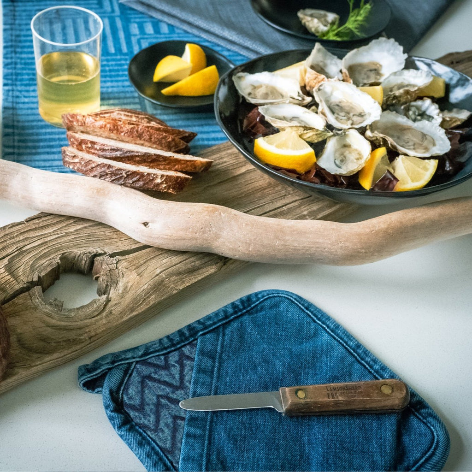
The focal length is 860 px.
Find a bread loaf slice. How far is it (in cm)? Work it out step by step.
Position in the image: (136, 154)
Edge pixels: (67, 138), (209, 168)
Span in pixels = sqrt((209 - 67)**2 + (168 - 138)**2) = 145 px
Real span ~ 12.6 cm
Distance = focal length * real span / span in pixels = 860 * 12.6 / 145 = 74.7 cm
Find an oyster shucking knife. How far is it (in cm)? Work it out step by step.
Position in the image: (315, 399)
Edge pixels: (181, 405), (408, 395)
Span in pixels = sqrt((408 - 181)**2 + (405 - 395)**2) = 227 px
Real span ~ 16.4 cm
Distance = focal length * real span / span in pixels = 860 * 16.4 / 227 = 62.1 cm
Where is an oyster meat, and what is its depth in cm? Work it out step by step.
Position in the image: (408, 135)
Edge pixels: (368, 126), (450, 144)
Span in pixels = sqrt((450 - 368)**2 + (144 - 126)**2) = 84 px
Real span ~ 7.5 cm
Distance = focal length * real span / span in pixels = 860 * 7.5 / 84 = 76.8 cm
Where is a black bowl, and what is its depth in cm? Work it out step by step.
Position in the image: (154, 89)
Edge pixels: (128, 74), (233, 66)
Span in pixels = sqrt((233 - 128)**2 + (74 - 66)**2) = 105 px
Real span ~ 10.7 cm
Distance = focal length * real span / span in pixels = 860 * 10.7 / 105 = 87.6 cm
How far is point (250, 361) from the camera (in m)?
0.65
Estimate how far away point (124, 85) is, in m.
0.90
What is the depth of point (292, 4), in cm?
97.7
